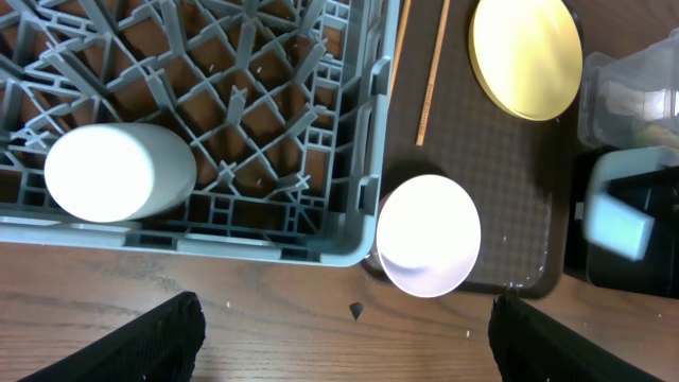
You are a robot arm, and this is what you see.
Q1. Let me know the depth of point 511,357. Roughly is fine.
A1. 0.08 m.

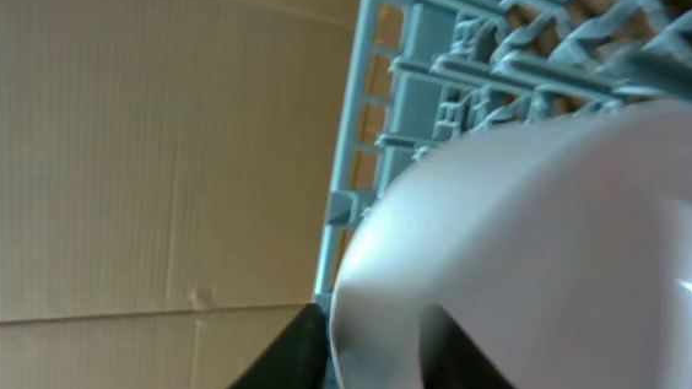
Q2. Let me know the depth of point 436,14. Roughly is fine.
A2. 0.32 m.

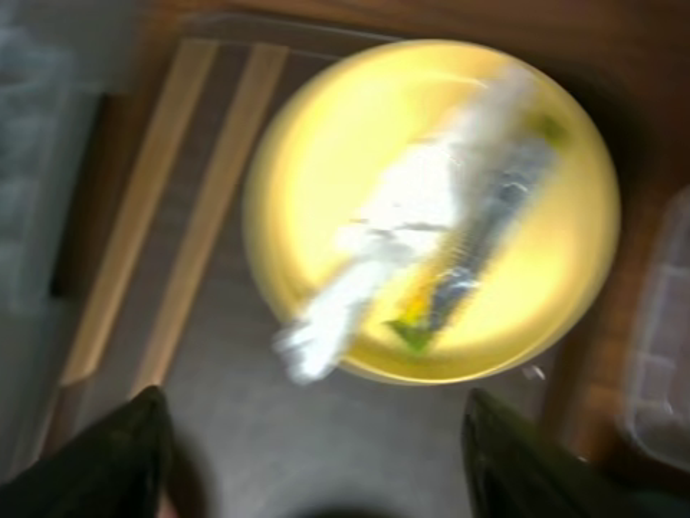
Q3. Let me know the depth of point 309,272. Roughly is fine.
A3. 0.28 m.

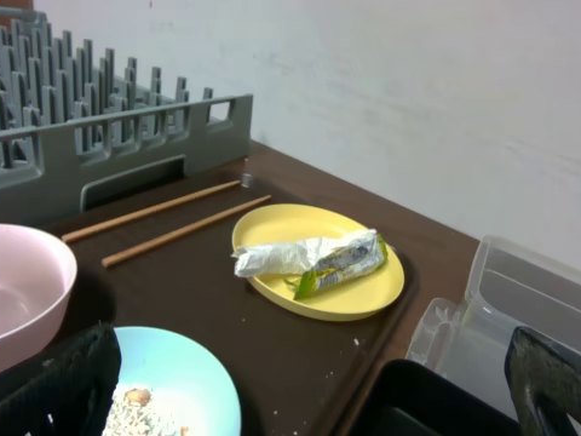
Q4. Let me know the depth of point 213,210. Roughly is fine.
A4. 0.47 m.

